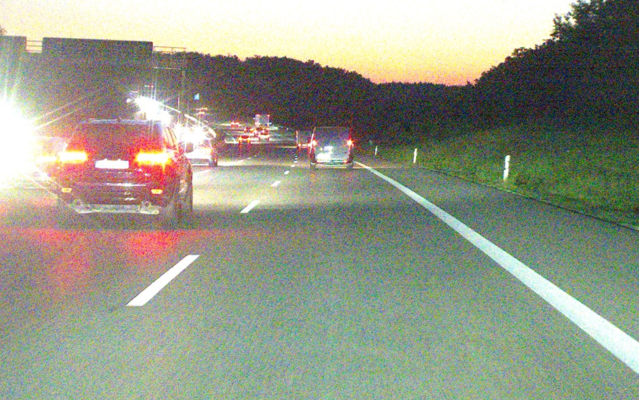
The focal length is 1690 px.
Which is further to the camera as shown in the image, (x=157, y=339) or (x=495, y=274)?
(x=495, y=274)

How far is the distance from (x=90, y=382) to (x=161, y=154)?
14.4 meters

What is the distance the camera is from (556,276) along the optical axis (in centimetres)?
1846

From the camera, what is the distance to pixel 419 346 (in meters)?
12.3

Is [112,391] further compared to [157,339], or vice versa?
[157,339]

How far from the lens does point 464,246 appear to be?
23.2m

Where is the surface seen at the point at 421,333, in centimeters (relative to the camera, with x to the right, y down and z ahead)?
(80, 103, 1321)

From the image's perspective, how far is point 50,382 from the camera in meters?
10.5

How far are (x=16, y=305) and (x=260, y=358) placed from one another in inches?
157

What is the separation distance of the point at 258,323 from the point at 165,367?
269 centimetres

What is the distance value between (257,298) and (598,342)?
4155 millimetres

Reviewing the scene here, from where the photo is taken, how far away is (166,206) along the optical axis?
2471 centimetres

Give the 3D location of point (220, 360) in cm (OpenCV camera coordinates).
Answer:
(-67, 107, 1145)

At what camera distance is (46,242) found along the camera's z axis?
23519 millimetres

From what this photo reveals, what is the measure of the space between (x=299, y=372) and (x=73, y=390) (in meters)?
1.55

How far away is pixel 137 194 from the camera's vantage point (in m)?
24.5

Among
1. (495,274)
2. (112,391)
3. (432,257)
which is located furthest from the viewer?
(432,257)

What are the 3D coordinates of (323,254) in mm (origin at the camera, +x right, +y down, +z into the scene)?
(46, 690, 21510)

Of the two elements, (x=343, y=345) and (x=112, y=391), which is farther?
(x=343, y=345)

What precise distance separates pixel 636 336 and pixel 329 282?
497cm

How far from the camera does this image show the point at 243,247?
22.6 metres

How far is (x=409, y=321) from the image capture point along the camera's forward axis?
13.8 metres

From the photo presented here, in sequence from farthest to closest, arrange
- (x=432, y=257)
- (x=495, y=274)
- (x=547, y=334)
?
(x=432, y=257) > (x=495, y=274) > (x=547, y=334)
